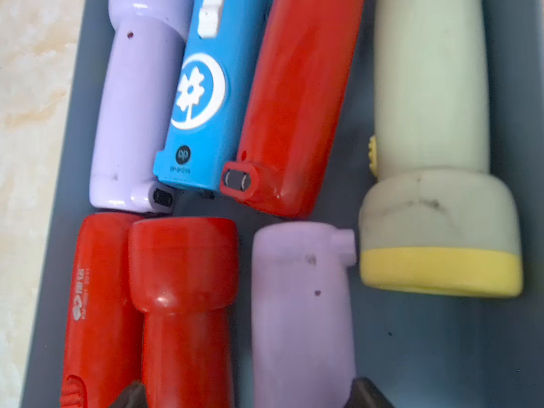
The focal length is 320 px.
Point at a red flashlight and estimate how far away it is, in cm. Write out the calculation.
Location: (183, 252)
Endpoints: (142, 367), (231, 367)
Size in the image = 231 - 142 = 89 px
Real size ≈ 3.4 cm
Distance = focal length · real size / size in the image = 320 · 3.4 / 89 = 12.2 cm
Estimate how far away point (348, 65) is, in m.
0.124
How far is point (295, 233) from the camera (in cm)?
11.0
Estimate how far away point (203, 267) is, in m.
0.124
